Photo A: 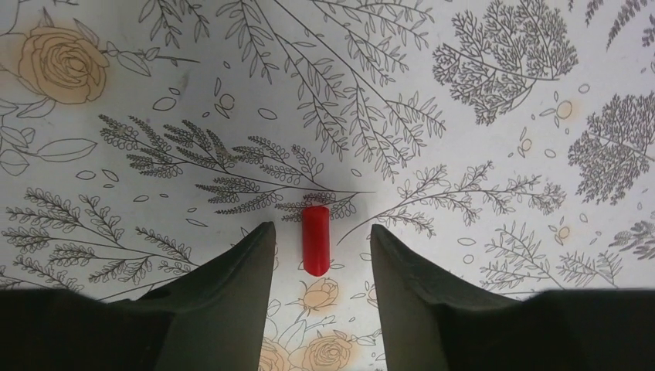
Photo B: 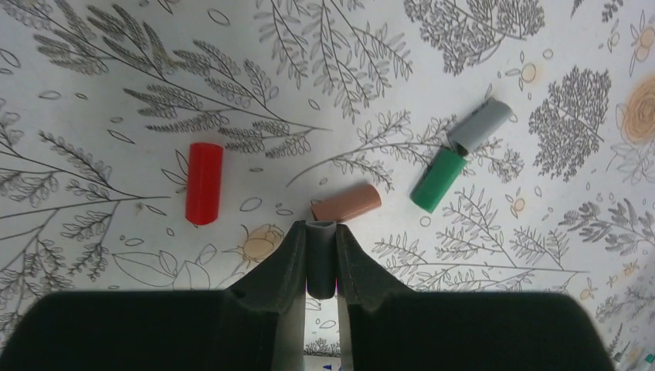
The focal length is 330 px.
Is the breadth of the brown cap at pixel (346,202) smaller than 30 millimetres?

yes

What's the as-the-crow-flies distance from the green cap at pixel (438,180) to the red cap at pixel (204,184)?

105 millimetres

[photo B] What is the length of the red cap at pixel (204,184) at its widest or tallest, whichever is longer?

33 millimetres

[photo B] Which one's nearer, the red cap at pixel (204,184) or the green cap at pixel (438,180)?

the red cap

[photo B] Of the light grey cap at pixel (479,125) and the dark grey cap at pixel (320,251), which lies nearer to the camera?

the dark grey cap

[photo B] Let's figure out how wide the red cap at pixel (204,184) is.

13 millimetres

